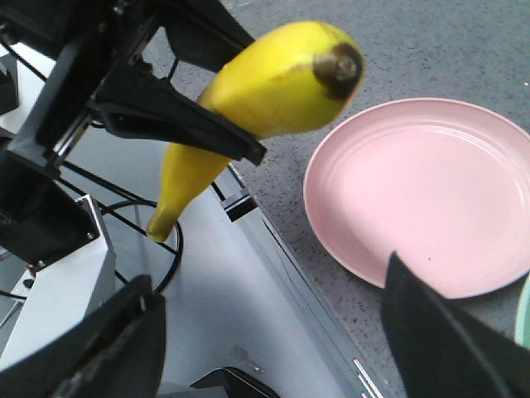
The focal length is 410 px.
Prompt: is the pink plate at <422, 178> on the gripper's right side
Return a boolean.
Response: True

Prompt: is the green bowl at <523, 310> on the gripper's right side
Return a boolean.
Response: True

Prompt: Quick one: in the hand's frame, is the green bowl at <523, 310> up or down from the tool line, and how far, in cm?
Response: Down 5.7 cm

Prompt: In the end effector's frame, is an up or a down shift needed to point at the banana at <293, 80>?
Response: Up

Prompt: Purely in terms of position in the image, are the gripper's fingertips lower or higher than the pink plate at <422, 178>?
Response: Lower

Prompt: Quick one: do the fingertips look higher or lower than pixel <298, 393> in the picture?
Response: Higher

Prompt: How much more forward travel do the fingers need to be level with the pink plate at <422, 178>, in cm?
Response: 25.0 cm

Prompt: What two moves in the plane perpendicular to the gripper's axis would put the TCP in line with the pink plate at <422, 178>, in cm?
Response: Right 13.9 cm, down 4.9 cm

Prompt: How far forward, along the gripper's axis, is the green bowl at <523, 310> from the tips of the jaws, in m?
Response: 0.073 m

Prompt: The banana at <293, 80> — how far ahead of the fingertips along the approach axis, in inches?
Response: 1.5 in

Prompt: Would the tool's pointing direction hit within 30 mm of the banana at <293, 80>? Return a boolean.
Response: False

